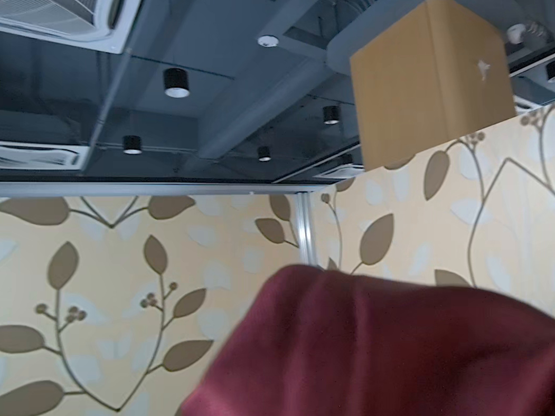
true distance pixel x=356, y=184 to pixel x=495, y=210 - 0.379 m.
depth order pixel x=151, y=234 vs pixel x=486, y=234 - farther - Pixel x=151, y=234.
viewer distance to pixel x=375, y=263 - 0.874 m.
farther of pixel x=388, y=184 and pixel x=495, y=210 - Pixel x=388, y=184.
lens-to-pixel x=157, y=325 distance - 0.866 m.
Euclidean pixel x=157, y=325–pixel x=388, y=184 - 0.614 m.
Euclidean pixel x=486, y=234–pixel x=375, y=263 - 0.300 m.
